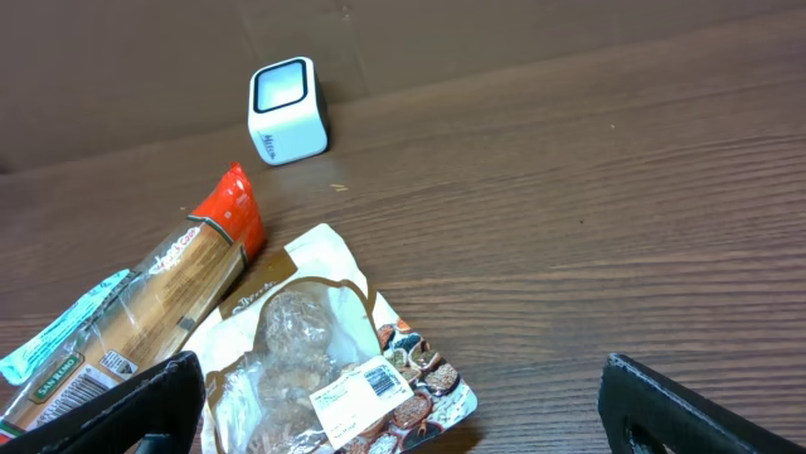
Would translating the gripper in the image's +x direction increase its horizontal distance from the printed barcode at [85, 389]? yes
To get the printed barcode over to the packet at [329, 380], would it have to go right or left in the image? right
